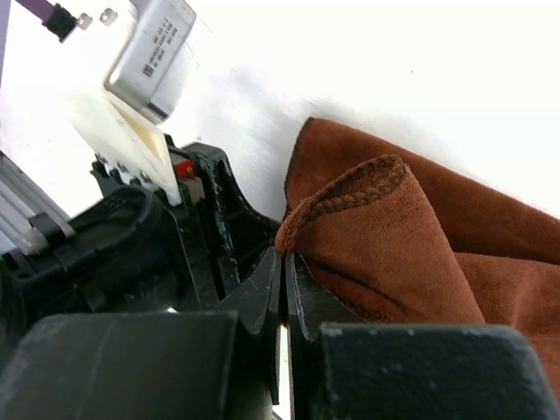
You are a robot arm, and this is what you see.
depth to pixel (235, 13) (centimeters): 23.9
pixel (111, 248) depth (centimeters): 13.0
range to pixel (332, 161) (centimeters): 22.3
pixel (81, 160) distance to camera (centimeters): 34.2
further back: pixel (247, 309) or pixel (21, 112): pixel (21, 112)
pixel (147, 128) depth (from camera) (centimeters): 11.5
